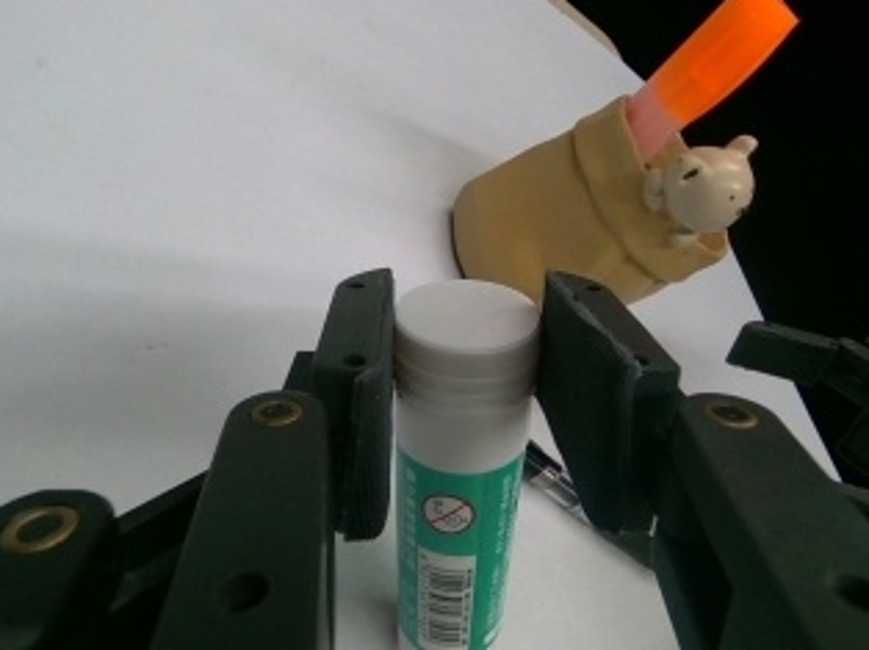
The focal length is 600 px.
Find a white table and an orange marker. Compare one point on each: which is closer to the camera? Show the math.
White table: pixel (120, 153), depth ≈ 15.6 cm
Orange marker: pixel (709, 59), depth ≈ 17.9 cm
Comparison: 15.6 < 17.9
Closer: white table
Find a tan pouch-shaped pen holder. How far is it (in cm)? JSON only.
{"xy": [574, 214], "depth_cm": 20.5}
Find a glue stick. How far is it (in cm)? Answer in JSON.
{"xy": [463, 443], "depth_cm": 9.2}
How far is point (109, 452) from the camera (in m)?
0.125
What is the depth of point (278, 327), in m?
0.167
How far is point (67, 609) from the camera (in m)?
0.049
